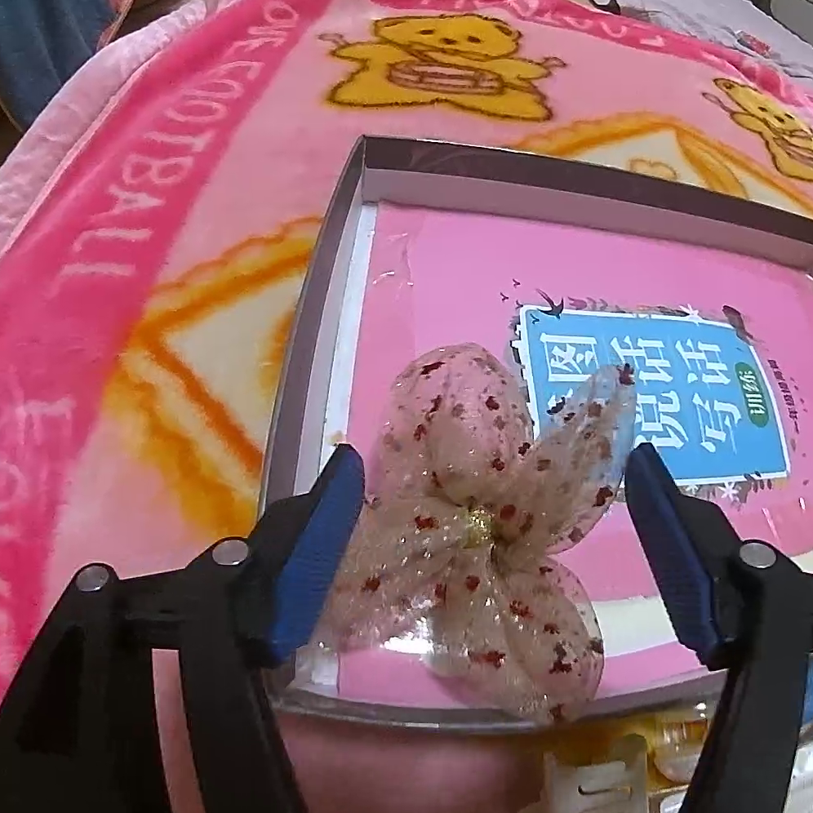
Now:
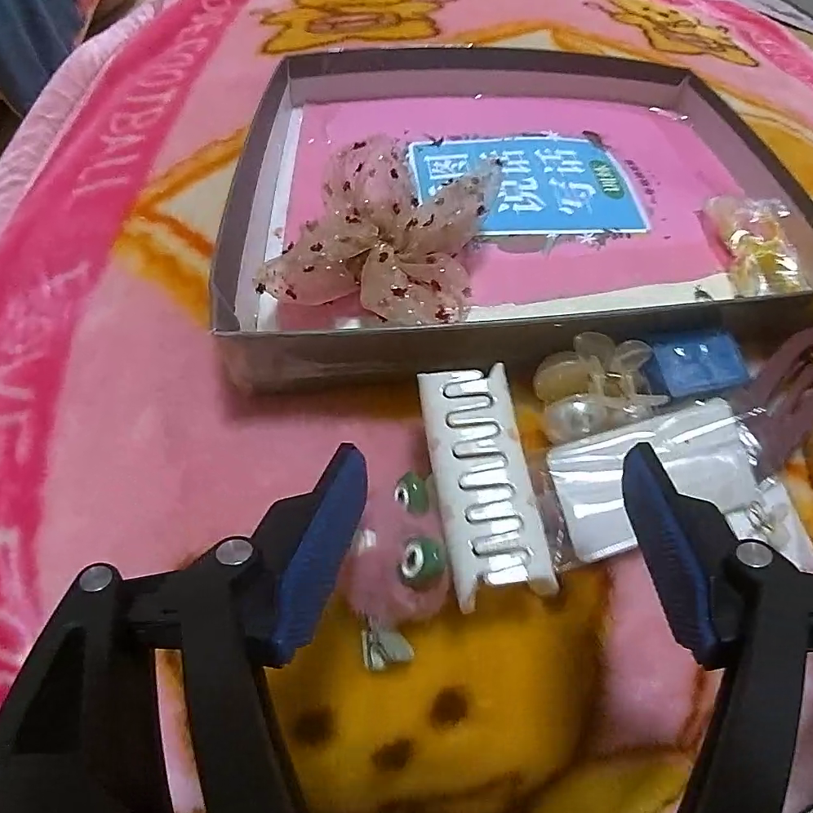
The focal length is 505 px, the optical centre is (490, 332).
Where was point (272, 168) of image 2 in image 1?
[331, 325]
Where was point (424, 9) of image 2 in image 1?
[531, 74]
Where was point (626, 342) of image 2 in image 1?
hidden
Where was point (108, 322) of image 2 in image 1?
[96, 522]
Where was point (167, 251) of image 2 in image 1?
[179, 427]
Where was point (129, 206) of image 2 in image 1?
[130, 322]
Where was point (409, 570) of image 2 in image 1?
out of view
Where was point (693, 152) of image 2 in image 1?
out of view
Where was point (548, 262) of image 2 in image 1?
hidden
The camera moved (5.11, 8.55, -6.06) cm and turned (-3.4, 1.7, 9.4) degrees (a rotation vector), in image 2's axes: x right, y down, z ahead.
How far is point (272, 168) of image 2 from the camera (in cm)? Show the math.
Same point in image 1: (331, 325)
Lens distortion: too large to triangulate
Depth by eye ~ 24.4 cm
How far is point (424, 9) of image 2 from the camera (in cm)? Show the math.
Same point in image 1: (531, 74)
Lens distortion: too large to triangulate
Depth by eye ~ 42.7 cm
